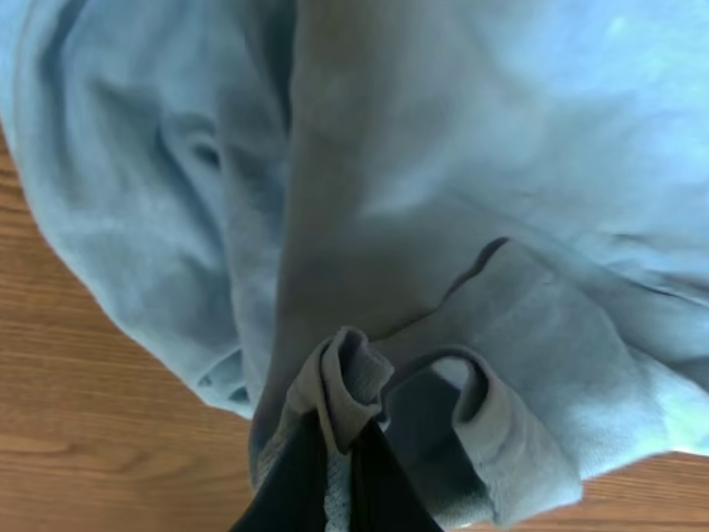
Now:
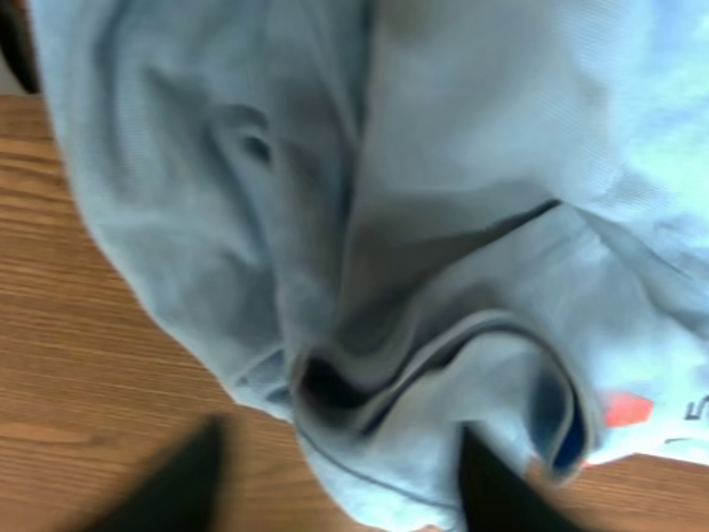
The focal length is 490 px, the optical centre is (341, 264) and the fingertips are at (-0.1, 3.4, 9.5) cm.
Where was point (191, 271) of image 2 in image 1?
[151, 275]
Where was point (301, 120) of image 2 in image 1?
[245, 127]
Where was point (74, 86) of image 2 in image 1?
[22, 99]
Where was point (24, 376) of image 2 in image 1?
out of view
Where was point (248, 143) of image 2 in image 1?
[199, 150]
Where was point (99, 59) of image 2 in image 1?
[46, 72]
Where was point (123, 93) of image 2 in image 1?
[72, 105]
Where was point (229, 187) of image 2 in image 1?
[183, 192]
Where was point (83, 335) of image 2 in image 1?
[55, 344]
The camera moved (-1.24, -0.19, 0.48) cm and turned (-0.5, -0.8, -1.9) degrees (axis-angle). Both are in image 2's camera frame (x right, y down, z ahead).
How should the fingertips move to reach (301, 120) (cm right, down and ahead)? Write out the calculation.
Same point in image 1: (245, 127)
Lens distortion: small
Corrected for the turn = (245, 127) rotated by (0.5, 0.8, 1.9) degrees = (257, 120)
Parallax in x = 257 − 301 = -44 px
Pixels from centre = 257 − 341 = -84 px
Depth = (focal length × move right − pixels from centre × move ahead) ÷ parallax = (490 × (-1.24) − (-84) × 0.48) ÷ (-44) = (-607.6 − (-40.32)) ÷ (-44) = -567.28 ÷ (-44) = 12.9 cm
Right of the camera = (x − centre x) × depth ÷ focal length = (301 − 341) × 12.9 ÷ 490 = -1.1 cm
Down from the camera = (y − centre y) × depth ÷ focal length = (120 − 264) × 12.9 ÷ 490 = -3.8 cm
Offset = (right, down, depth) − fingertips = (-1.1, -3.8, 12.9) − (-0.1, 3.4, 9.5) = (-1.0, -7.2, 3.4) cm
If I closed now, would that point be between the fingertips? no
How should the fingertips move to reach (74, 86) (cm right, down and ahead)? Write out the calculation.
Same point in image 1: (22, 99)
Lens distortion: small
Corrected for the turn = (22, 99) rotated by (0.5, 0.8, 1.9) degrees = (36, 85)
Parallax in x = 36 − 74 = -38 px
Pixels from centre = 36 − 341 = -305 px
Depth = (focal length × move right − pixels from centre × move ahead) ÷ parallax = (490 × (-1.24) − (-305) × 0.48) ÷ (-38) = (-607.6 − (-146.4)) ÷ (-38) = -461.2 ÷ (-38) = 12.1 cm
Right of the camera = (x − centre x) × depth ÷ focal length = (74 − 341) × 12.1 ÷ 490 = -6.6 cm
Down from the camera = (y − centre y) × depth ÷ focal length = (86 − 264) × 12.1 ÷ 490 = -4.4 cm
Offset = (right, down, depth) − fingertips = (-6.6, -4.4, 12.1) − (-0.1, 3.4, 9.5) = (-6.5, -7.8, 2.6) cm
If I closed now, would that point be between the fingertips? no
